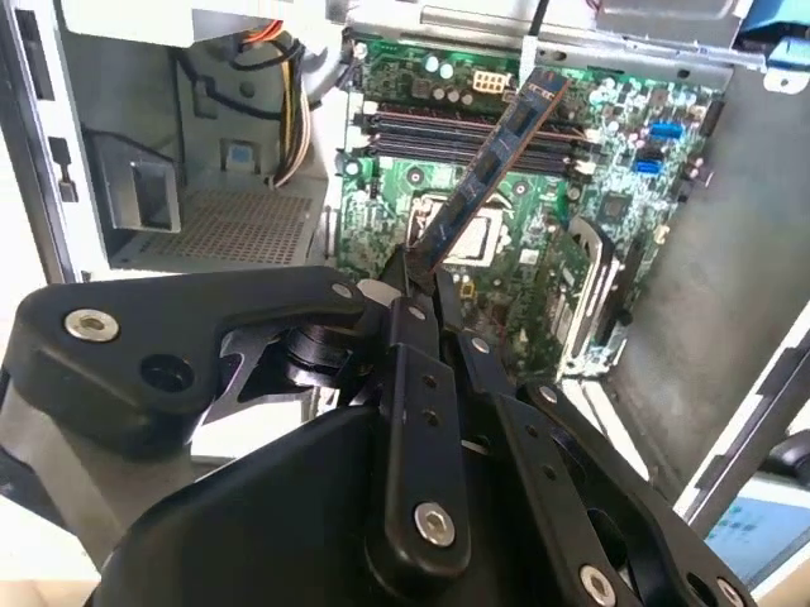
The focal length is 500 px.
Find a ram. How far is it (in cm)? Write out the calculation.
Position in the image: (495, 154)
Edges: (414, 275), (554, 73)
Size in pixels = √((554 - 414)² + (275 - 73)²) = 246 px
Real size ≈ 6.8 cm
Distance = focal length × real size / size in pixels = 500 × 6.8 / 246 = 13.8 cm
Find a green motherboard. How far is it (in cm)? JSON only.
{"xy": [609, 214], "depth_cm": 36.3}
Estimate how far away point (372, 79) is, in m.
0.310
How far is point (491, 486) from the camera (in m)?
0.083
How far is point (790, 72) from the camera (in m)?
0.183
